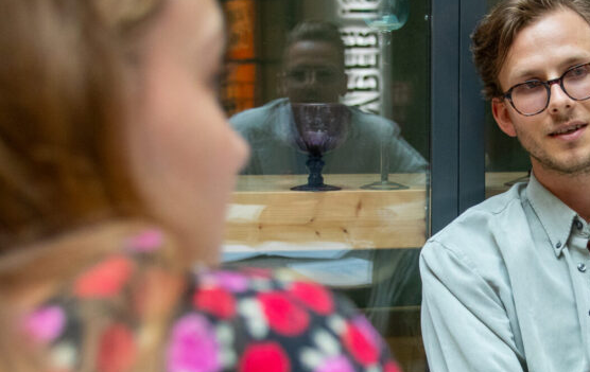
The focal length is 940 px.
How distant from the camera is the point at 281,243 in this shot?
2.04m

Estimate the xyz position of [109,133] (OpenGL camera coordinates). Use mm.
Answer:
(-98, 28, -504)

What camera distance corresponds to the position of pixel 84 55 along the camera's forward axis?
480mm

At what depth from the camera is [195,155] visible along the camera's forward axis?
1.86 feet

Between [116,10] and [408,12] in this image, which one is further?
[408,12]

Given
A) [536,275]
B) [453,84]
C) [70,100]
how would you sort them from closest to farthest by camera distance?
[70,100] < [536,275] < [453,84]

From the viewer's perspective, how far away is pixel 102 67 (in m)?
0.49

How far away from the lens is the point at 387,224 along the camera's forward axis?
2089 mm

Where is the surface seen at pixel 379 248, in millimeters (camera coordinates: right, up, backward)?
(188, -139, -2103)

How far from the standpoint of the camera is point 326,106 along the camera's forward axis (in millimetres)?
2078

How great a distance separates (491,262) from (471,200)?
37 centimetres

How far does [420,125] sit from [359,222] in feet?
0.83

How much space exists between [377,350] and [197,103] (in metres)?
0.18

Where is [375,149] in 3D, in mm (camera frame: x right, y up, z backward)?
(179, 81, -2097)

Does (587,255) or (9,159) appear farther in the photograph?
(587,255)

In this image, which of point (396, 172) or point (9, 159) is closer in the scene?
point (9, 159)

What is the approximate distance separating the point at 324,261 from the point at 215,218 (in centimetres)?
150

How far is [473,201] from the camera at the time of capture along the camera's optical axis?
203 centimetres

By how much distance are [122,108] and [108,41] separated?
38 millimetres

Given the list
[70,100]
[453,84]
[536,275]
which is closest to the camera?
[70,100]

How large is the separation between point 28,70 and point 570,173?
1.37 metres

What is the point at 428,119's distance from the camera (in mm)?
2040

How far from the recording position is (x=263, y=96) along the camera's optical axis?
205 cm
